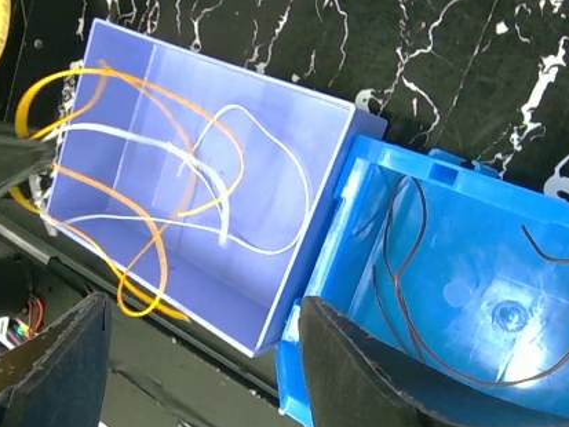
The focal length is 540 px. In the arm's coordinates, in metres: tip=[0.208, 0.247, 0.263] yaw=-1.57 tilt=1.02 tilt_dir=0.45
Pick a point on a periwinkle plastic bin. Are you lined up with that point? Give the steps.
Periwinkle plastic bin: at (240, 292)
Spot straight below the gripper: (428, 265)
Gap right in the picture ≈ -0.142 m
Gap up in the picture ≈ -0.025 m
Picture right, in the arm's axes = (cos(yaw), sin(yaw)) = (cos(-1.57), sin(-1.57)) = (0.001, -1.000)
Picture up, in the arm's axes = (-sin(yaw), cos(yaw)) = (1.000, 0.001)
Move = gap right × picture right + gap up × picture up = -0.142 × (0.001, -1.000) + (-0.025) × (1.000, 0.001) = (-0.025, 0.142) m
Target = tip + move = (0.208, 0.247) + (-0.025, 0.142) = (0.183, 0.389) m
Length of the move = √((-0.025)² + 0.142²) = 0.144 m
Lined up (within 0.02 m)? 0.144 ≥ 0.02, so no
